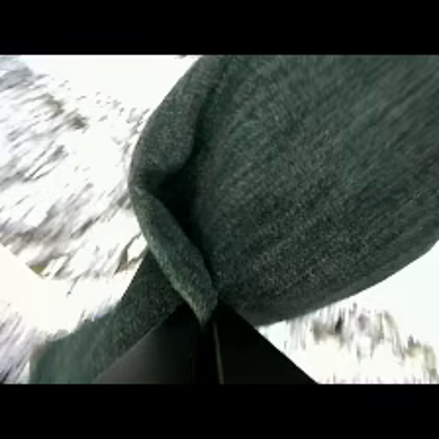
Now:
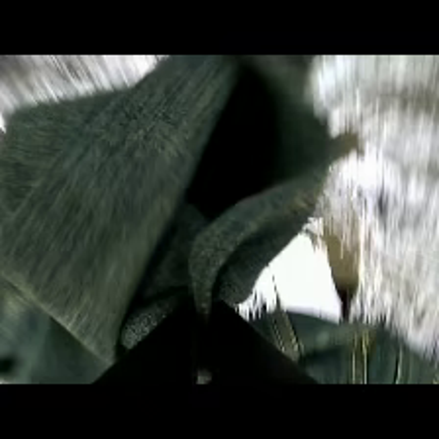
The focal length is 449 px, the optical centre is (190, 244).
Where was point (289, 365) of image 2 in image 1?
on the gripper
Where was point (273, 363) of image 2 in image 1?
on the gripper
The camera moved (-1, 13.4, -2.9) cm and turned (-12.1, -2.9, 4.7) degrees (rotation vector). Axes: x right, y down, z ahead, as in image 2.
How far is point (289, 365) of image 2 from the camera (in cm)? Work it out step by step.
In image 1: it moves with the camera, so can't triangulate
Estimated depth: about 10.6 cm
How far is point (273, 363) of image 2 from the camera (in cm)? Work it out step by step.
In image 1: it moves with the camera, so can't triangulate
Estimated depth: about 10.9 cm
